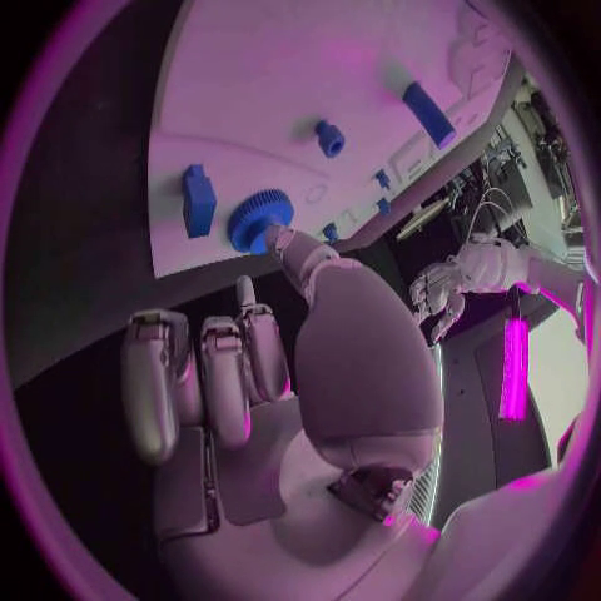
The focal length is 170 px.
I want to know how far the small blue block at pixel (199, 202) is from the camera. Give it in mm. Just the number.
66
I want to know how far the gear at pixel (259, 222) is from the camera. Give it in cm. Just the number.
12.5
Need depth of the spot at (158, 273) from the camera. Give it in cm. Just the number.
11.8
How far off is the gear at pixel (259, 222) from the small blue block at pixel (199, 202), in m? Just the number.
0.062
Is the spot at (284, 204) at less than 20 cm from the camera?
Yes
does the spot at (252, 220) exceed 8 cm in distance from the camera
Yes
